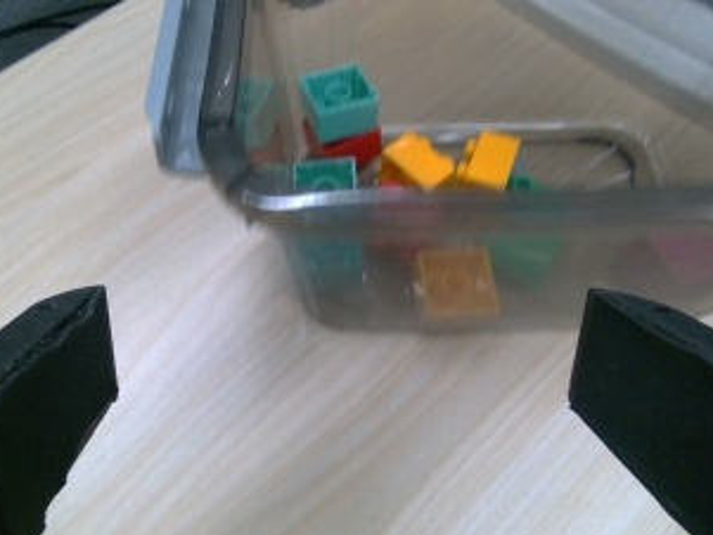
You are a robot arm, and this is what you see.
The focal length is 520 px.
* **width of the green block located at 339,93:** 3.5 centimeters
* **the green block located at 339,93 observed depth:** 25.8 centimeters
